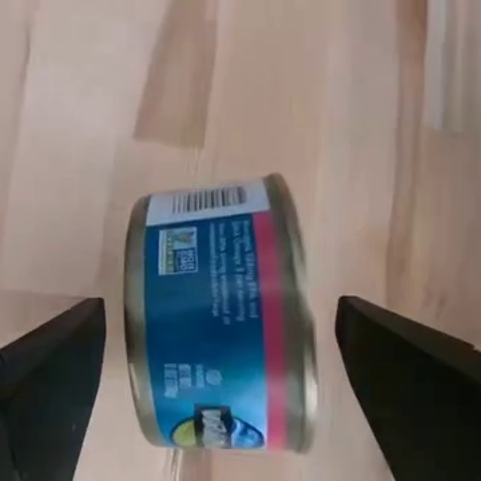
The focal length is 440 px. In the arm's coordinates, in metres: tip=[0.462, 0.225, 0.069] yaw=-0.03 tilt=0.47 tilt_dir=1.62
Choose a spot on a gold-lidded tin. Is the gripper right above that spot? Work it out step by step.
Gold-lidded tin: pixel (218, 315)
Going straight down, the gripper lands at: (226, 316)
Error right in the image ≈ -0.002 m
Error up in the image ≈ 0.001 m
Image right, in the arm's axes = (cos(yaw), sin(yaw)) = (cos(-0.03), sin(-0.03)) = (1.000, -0.030)
Image up, in the arm's axes = (-sin(yaw), cos(yaw)) = (0.030, 1.000)
Move = error right × image right + error up × image up = -0.002 × (1.000, -0.030) + 0.001 × (0.030, 1.000) = (-0.002, 0.001) m
New position = tip + move = (0.462, 0.225) + (-0.002, 0.001) = (0.460, 0.226) m
Distance to move = √((-0.002)² + 0.001²) = 0.002 m
Lined up (within 0.02 m)? 0.002 < 0.02, so yes
